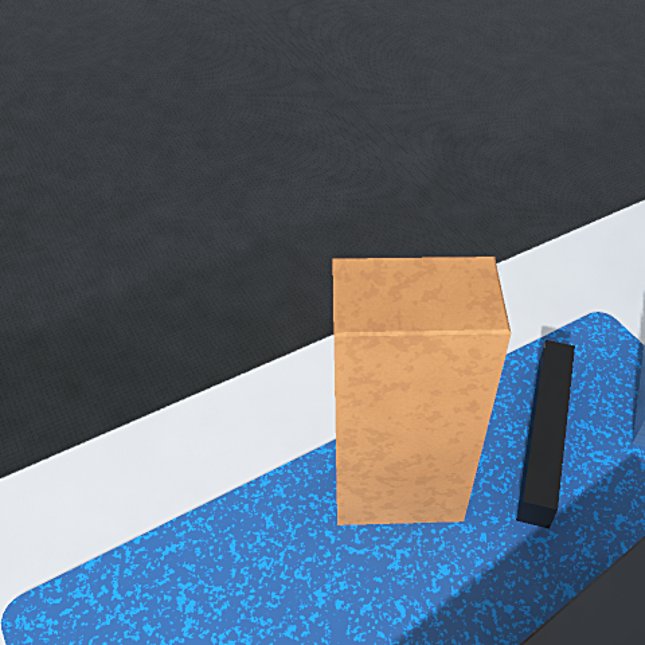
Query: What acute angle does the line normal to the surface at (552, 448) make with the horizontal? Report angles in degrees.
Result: 90 deg.
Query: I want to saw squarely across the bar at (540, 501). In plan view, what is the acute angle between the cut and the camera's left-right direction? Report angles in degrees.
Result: 18 deg.
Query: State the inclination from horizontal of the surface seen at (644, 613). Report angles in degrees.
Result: 0 deg.
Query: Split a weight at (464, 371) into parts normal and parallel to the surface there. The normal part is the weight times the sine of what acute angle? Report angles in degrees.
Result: 0 deg.
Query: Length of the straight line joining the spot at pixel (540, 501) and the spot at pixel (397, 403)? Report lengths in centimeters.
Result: 8 cm.
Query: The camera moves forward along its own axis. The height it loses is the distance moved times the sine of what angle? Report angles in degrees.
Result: 49 deg.
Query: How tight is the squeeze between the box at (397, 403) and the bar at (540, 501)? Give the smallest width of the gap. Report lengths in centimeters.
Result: 2 cm.
